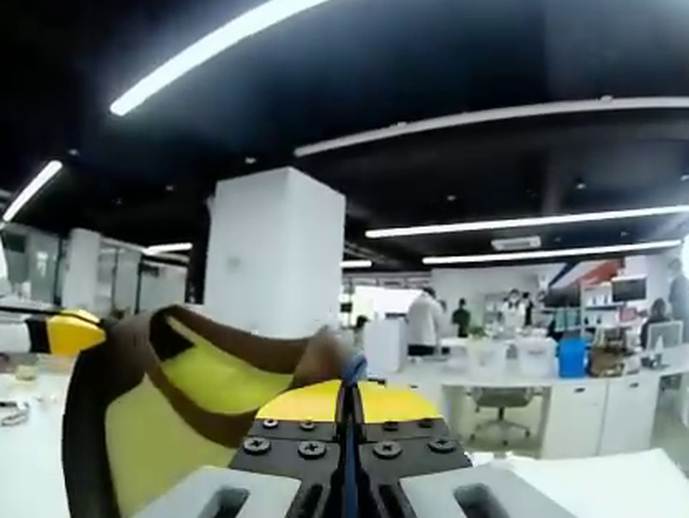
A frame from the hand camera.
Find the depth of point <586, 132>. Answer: 257 centimetres
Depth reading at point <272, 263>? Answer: 315 centimetres
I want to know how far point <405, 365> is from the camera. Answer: 280 centimetres
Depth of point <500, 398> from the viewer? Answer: 284 centimetres
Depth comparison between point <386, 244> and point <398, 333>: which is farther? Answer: point <386, 244>
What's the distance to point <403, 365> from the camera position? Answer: 273 centimetres
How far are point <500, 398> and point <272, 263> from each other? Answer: 244 centimetres
